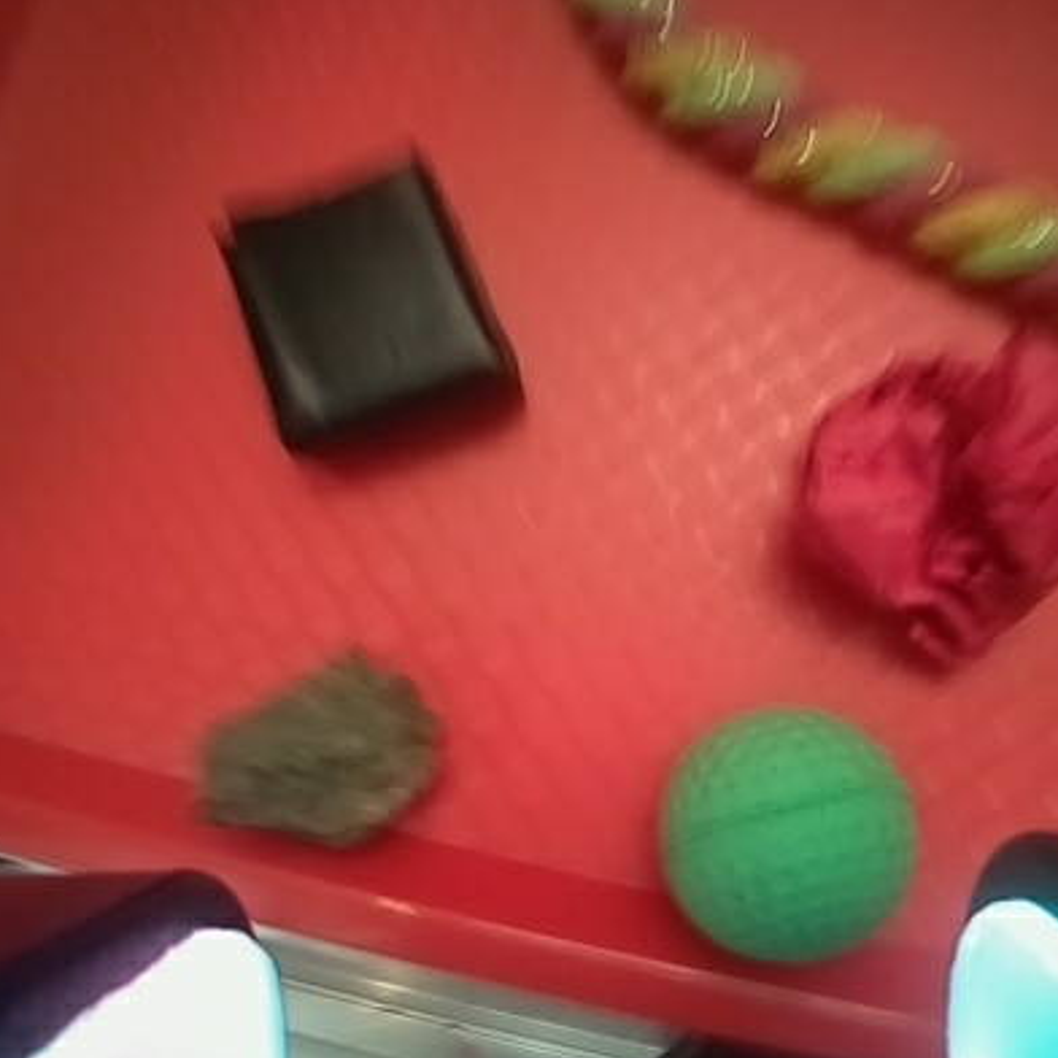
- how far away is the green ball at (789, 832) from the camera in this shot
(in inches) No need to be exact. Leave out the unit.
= 6
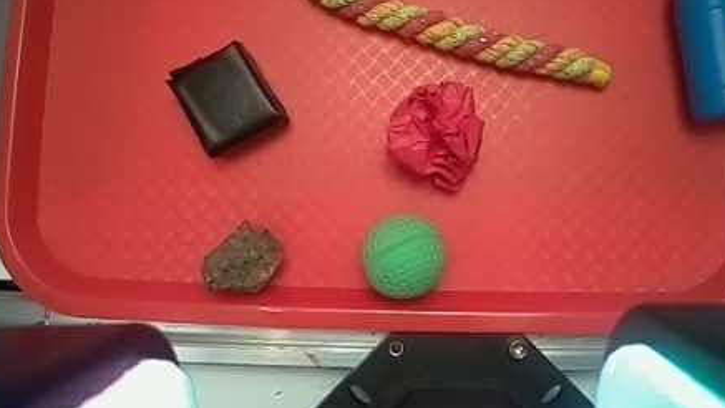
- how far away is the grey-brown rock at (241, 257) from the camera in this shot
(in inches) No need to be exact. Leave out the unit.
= 11
